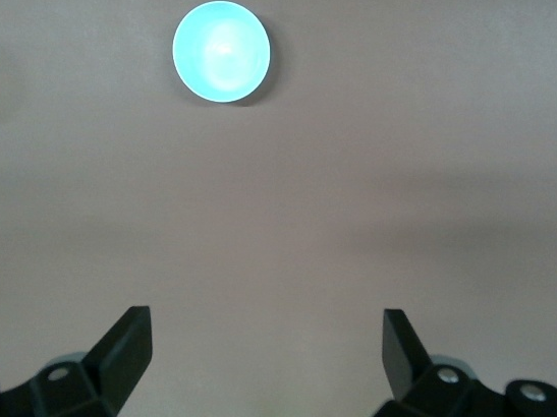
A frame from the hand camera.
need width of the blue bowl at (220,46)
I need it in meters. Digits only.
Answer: 0.118
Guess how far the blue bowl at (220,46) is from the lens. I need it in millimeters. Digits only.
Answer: 516
